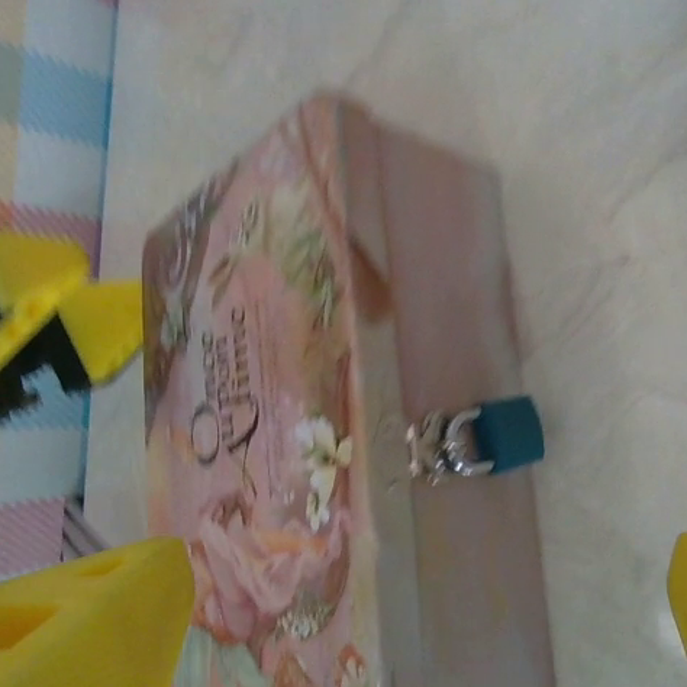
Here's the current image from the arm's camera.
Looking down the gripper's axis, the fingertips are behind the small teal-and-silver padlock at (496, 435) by 9.6 cm.
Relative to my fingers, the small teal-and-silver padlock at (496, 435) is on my right.
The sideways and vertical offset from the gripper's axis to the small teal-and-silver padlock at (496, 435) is 2.5 cm to the right and 4.1 cm down.
